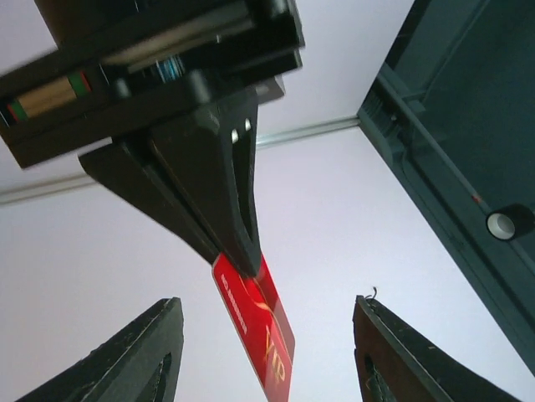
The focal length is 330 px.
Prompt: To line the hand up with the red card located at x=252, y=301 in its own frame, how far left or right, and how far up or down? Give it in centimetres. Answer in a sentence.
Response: To line the gripper up with the red card located at x=252, y=301 in its own frame, it should move 0.7 centimetres left and 2.9 centimetres down.

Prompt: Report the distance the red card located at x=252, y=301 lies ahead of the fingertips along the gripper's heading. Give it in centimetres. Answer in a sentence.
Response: Only counting the approach direction, the red card located at x=252, y=301 is forward of the fingertip plane by 3.6 centimetres.

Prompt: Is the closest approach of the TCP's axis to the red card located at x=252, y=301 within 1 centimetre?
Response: No.

